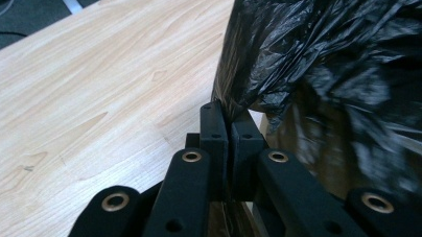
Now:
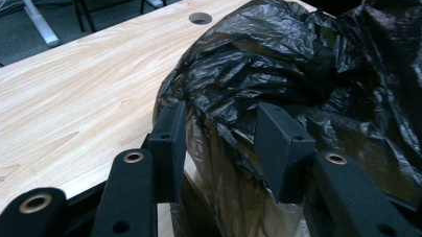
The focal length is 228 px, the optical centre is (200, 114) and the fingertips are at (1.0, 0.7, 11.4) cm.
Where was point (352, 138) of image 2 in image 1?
out of view
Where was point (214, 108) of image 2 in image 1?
[342, 81]
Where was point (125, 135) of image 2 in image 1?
[162, 114]
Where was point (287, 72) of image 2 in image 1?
out of view
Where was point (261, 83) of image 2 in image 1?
[405, 34]
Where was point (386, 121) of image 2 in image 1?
out of view
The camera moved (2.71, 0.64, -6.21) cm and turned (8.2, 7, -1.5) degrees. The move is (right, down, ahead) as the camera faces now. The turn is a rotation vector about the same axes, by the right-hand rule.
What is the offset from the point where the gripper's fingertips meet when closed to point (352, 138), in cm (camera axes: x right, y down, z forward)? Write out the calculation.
Same point in image 1: out of view, so can't triangulate
Estimated depth ≈ 13.4 cm
Right of the camera = (x - centre x) · depth / focal length = (352 - 200) · 13.4 / 228 = 8.9 cm
Down from the camera = (y - centre y) · depth / focal length = (138 - 114) · 13.4 / 228 = 1.4 cm
Offset = (right, down, depth) - fingertips = (8.9, 1.4, 13.4) - (1.0, 0.7, 11.4) = (7.9, 0.7, 2.0) cm
Would the fingertips close on that exact spot? no
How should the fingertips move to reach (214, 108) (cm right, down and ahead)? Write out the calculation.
Same point in image 1: (342, 81)
Lens distortion: small
Corrected for the turn = (342, 81) rotated by (-8.2, -7, 1.5) degrees = (305, 118)
Shift in x = 305 - 214 = 91 px
Pixels from centre = 305 - 200 = 105 px
Depth = (focal length · move right - pixels from centre · move ahead) / shift = (228 · 2.71 - 105 · (-6.21)) / 91 = (617.88 - (-652.05)) / 91 = 1269.93 / 91 = 14.0 cm
Right of the camera = (x - centre x) · depth / focal length = (214 - 200) · 14.0 / 228 = 0.9 cm
Down from the camera = (y - centre y) · depth / focal length = (108 - 114) · 14.0 / 228 = -0.4 cm
Offset = (right, down, depth) - fingertips = (0.9, -0.4, 14.0) - (1.0, 0.7, 11.4) = (-0.1, -1.1, 2.6) cm
Would the fingertips close on that exact spot? no
